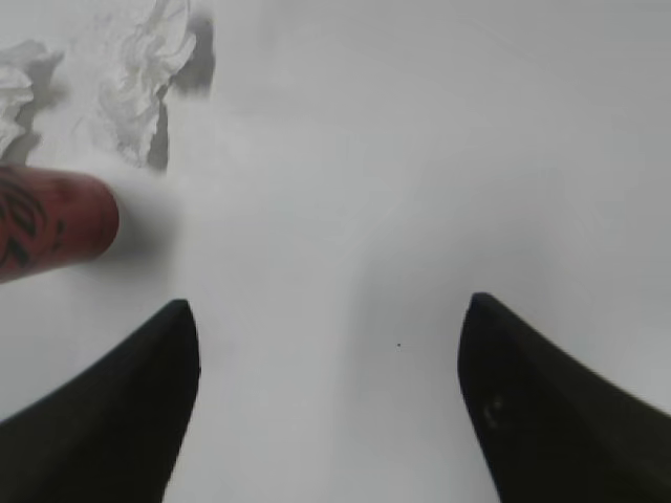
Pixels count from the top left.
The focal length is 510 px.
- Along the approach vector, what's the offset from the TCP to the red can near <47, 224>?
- It's 4.3 inches.
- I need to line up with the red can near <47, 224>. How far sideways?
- Just about 4.8 inches left.
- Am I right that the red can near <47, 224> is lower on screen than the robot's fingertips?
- No.
